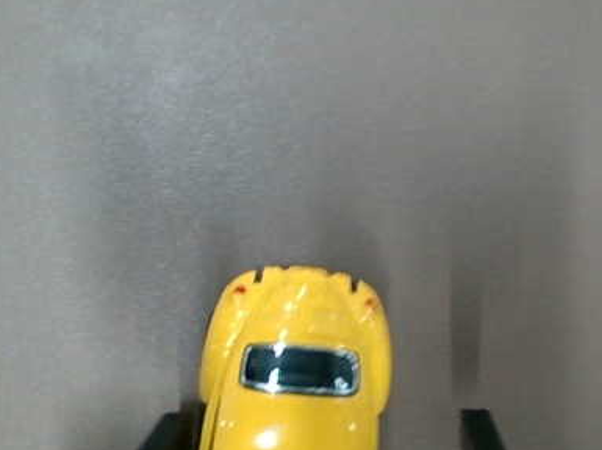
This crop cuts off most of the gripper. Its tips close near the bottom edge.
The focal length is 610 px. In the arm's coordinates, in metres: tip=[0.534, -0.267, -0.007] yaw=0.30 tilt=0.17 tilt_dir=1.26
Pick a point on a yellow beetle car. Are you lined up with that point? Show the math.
Yellow beetle car: at (296, 363)
Spot straight below the gripper: (328, 430)
Gap right in the image ≈ -0.008 m
Gap up in the image ≈ 0.028 m
Image right, in the arm's axes = (cos(yaw), sin(yaw)) = (cos(0.30), sin(0.30)) = (0.955, 0.296)
Image up, in the arm's axes = (-sin(yaw), cos(yaw)) = (-0.296, 0.955)
Move = gap right × image right + gap up × image up = -0.008 × (0.955, 0.296) + 0.028 × (-0.296, 0.955) = (-0.016, 0.024) m
Goal = tip + move = (0.534, -0.267) + (-0.016, 0.024) = (0.518, -0.243) m
Distance to move = √((-0.016)² + 0.024²) = 0.029 m
Lined up (within 0.02 m)? 0.029 ≥ 0.02, so no
